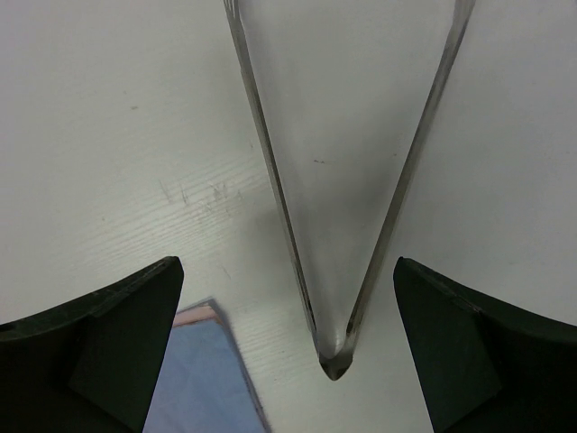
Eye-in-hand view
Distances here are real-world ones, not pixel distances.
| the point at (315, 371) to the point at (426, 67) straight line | 0.203 metres |
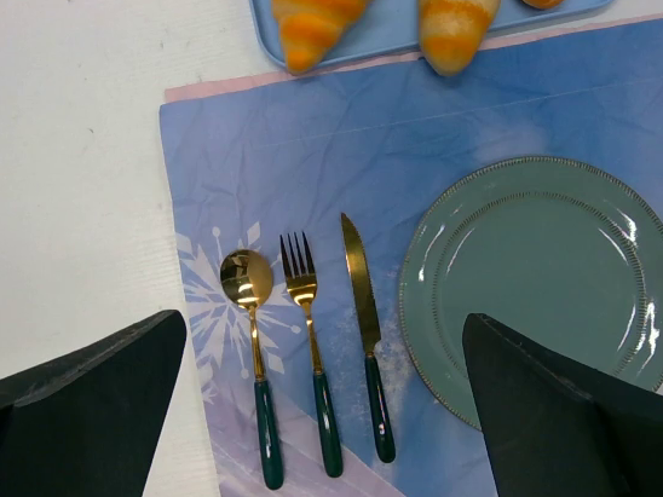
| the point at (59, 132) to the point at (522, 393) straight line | 0.403 metres |
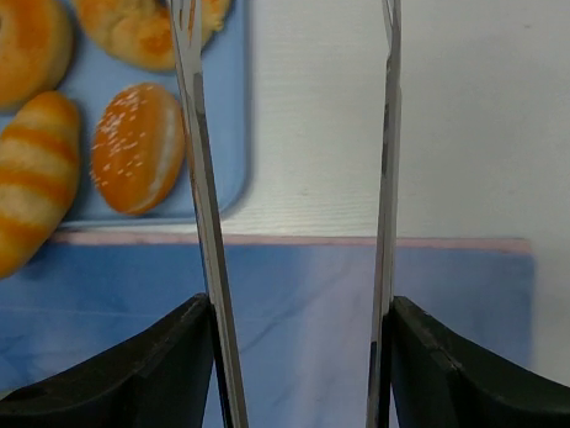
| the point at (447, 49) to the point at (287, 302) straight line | 0.188 metres |
